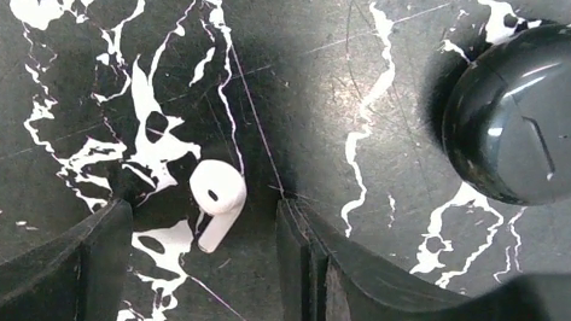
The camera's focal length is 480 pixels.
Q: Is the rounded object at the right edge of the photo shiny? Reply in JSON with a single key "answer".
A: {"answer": "yes"}
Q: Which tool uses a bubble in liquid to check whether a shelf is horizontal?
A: A spirit level
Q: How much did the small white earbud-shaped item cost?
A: The photo can't show what it cost, so I can't tell.
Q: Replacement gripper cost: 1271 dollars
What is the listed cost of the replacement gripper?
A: 1271 dollars
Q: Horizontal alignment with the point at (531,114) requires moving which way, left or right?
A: Right.
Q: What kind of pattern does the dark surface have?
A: White marble-like veins
